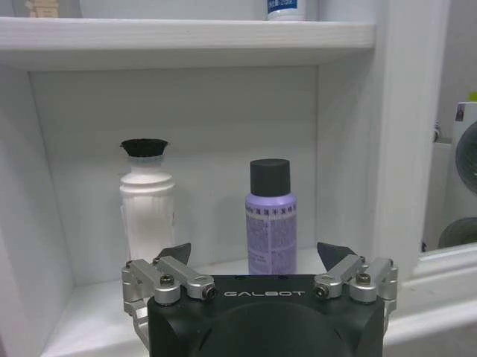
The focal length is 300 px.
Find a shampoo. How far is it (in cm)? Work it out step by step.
Position in the image: (271, 216)
Opposite edges: (246, 216), (296, 216)
Size in the image = 296 − 246 = 50 px
Physical size ≈ 4.3 cm
Distance from the camera = focal length × physical size ÷ size in the image = 300 × 4.3 ÷ 50 = 25.8 cm
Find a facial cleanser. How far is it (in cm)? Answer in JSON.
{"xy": [146, 212], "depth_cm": 21.1}
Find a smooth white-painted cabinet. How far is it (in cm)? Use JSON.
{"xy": [187, 33], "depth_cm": 18.7}
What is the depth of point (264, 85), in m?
0.300
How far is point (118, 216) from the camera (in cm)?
29.6
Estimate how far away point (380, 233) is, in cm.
23.0
